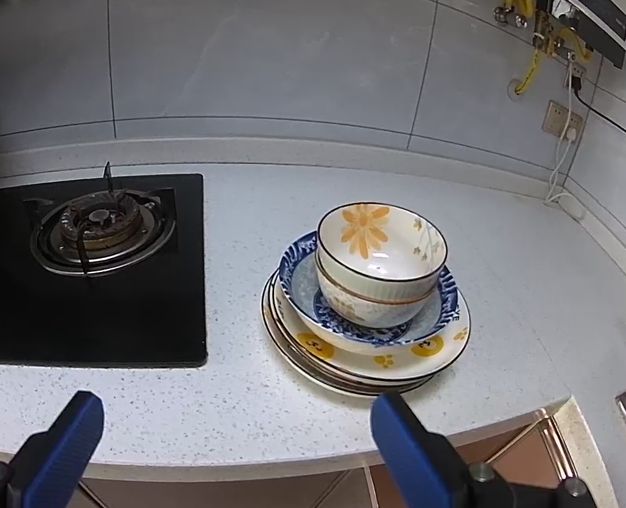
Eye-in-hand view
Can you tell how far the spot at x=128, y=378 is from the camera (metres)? About 0.283 m.
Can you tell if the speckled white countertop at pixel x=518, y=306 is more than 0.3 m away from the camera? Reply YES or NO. YES.
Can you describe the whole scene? This is a kitchen corner with a speckled pale countertop and grey tiled walls. A pile of patterned dishes sits on the counter to the right of a black gas stove. There is a wall socket with a cable plugged in at the upper right, near some yellow piping.
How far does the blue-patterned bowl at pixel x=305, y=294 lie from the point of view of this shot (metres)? About 0.352 m.
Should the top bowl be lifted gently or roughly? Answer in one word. Gently
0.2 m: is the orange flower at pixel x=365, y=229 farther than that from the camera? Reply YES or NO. YES.
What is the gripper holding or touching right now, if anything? The gripper is open and isn't holding anything.
